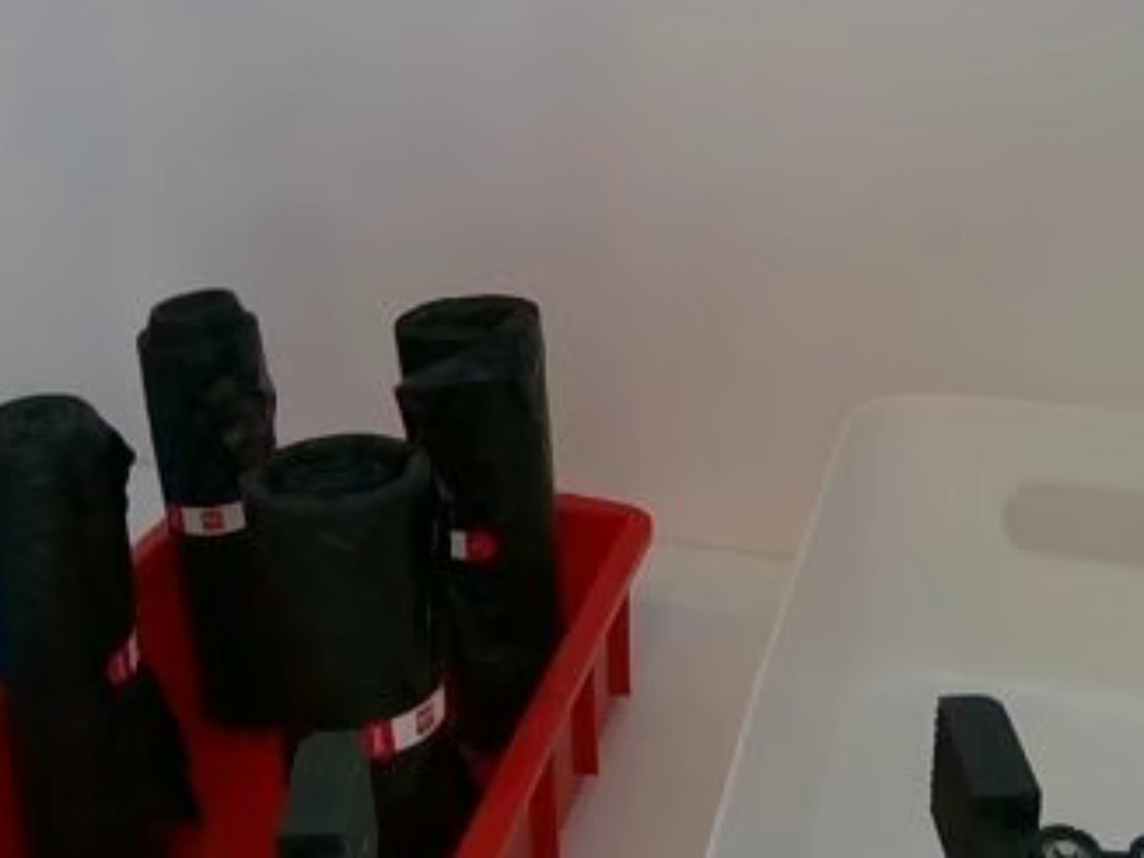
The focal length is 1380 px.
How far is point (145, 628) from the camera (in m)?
0.478
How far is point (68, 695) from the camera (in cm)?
38.3
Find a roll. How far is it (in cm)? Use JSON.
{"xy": [474, 362], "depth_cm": 42.8}
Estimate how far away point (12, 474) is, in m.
0.358
